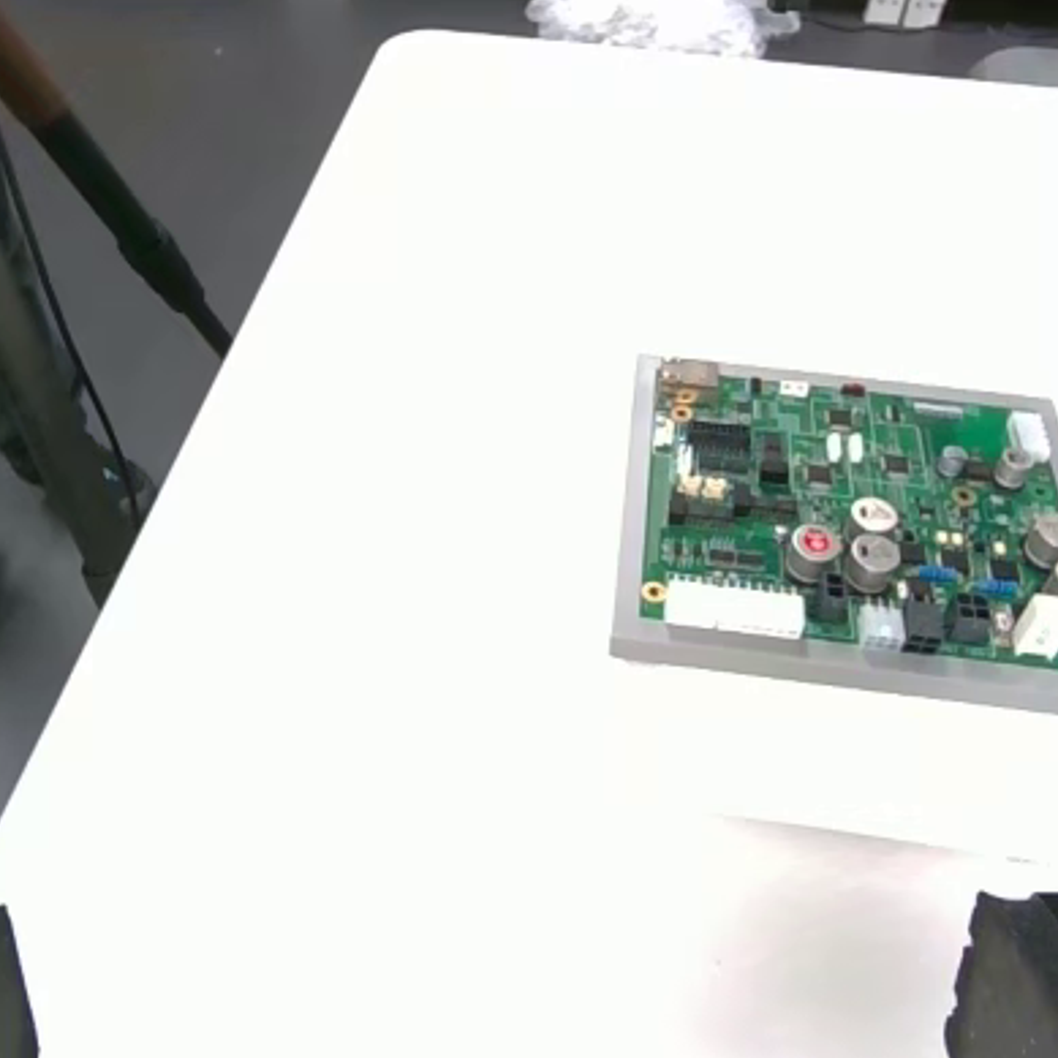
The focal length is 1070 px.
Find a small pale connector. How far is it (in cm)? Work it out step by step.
Pixel: (746, 610)
Edges: (668, 600), (803, 618)
Size in pixels = sqrt((803 - 668)^2 + (618 - 600)^2) = 136 px
True size ≈ 5.1 cm
Depth = focal length * true size / size in pixels = 1070 * 5.1 / 136 = 40.1 cm
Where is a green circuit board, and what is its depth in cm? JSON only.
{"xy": [969, 526], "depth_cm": 44.6}
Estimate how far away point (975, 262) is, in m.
0.812
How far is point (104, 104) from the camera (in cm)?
219.0
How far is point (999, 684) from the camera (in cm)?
39.2
